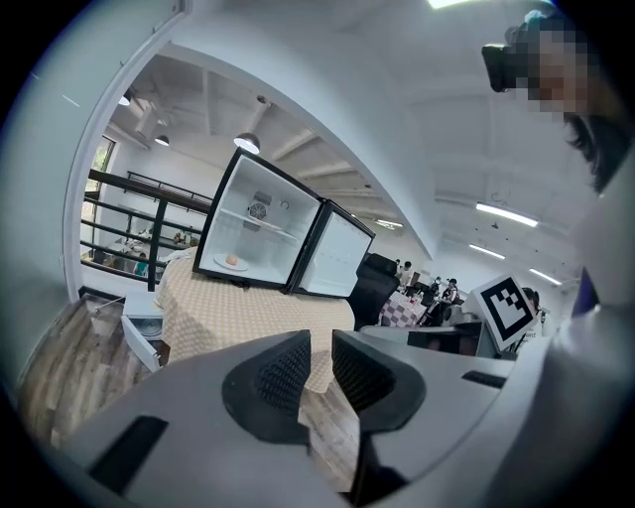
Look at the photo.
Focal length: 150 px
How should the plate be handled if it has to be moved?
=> Keep it level and grip its rim gently
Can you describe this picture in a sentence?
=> A gripper points toward an open mini fridge on a cloth-covered table in a bright room, with a person at the upper right and people in the background.
Is the fridge near (261, 233) further away from the camera than the spot at pixel (447, 275)?
=> no
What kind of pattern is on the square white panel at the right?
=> A black and white square marker pattern
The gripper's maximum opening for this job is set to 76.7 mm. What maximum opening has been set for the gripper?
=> The gripper's maximum opening is set to 76.7 mm.
